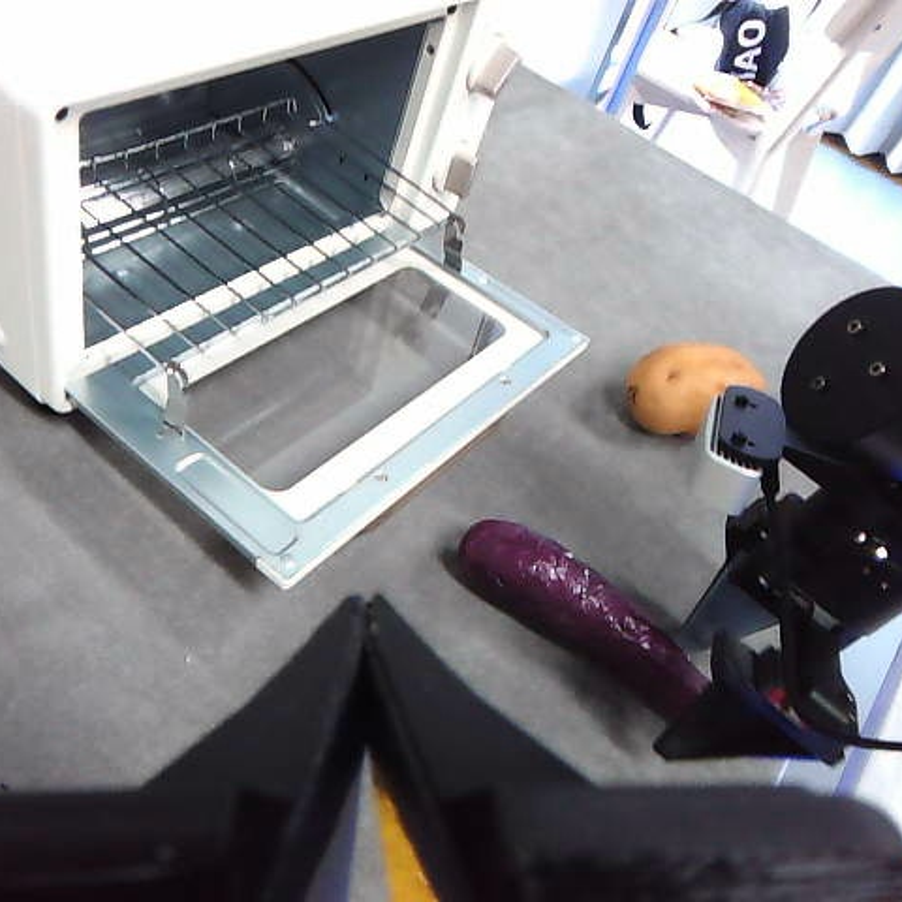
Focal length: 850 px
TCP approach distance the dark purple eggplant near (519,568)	11 inches.
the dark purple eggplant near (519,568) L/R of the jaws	Right.
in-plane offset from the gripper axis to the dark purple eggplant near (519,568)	Right: 3 inches, down: 5 inches.
